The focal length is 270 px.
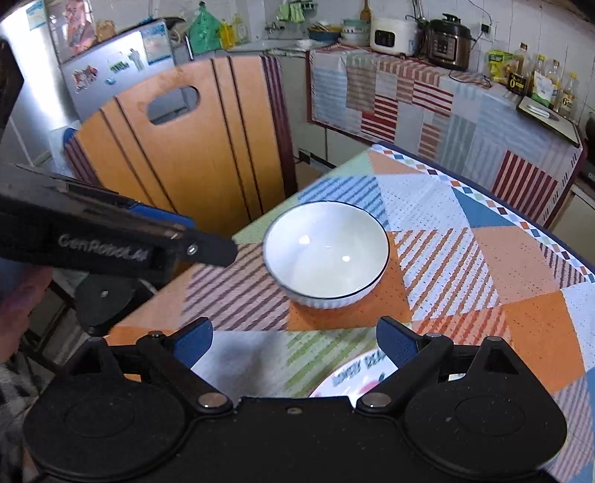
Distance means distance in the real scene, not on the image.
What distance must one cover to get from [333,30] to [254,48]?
56.5cm

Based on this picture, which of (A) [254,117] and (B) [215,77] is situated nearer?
(B) [215,77]

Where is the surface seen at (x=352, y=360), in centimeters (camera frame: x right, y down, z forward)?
(4.3, 7.5, 18.7)

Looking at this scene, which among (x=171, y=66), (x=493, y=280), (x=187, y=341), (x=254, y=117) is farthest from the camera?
(x=171, y=66)

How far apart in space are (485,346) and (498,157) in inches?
44.34

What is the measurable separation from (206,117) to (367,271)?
0.379m

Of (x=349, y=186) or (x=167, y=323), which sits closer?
(x=167, y=323)

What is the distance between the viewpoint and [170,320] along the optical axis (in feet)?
0.931

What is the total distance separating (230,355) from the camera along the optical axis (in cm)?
25.5

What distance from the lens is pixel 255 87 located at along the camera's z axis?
42.6cm

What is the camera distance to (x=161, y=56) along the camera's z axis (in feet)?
2.481

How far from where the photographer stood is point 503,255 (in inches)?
11.39

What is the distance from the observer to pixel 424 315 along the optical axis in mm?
259

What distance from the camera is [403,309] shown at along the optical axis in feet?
0.875

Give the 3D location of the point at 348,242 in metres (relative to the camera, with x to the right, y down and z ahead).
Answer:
(0.057, -0.015, 0.284)

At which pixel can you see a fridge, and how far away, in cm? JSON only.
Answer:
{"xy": [115, 71], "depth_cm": 68.6}

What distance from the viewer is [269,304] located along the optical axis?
28.7 centimetres

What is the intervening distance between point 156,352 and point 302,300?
0.545 feet
